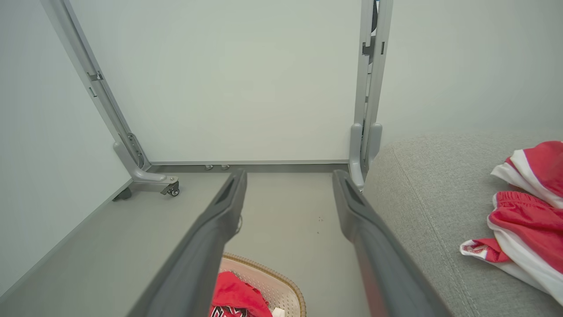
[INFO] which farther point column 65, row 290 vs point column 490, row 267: point column 65, row 290
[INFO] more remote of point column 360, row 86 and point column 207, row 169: point column 207, row 169
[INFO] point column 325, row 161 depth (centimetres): 89.4
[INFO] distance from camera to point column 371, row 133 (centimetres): 78.2
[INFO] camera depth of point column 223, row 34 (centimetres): 69.1
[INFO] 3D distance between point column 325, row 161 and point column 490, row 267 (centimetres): 68.1
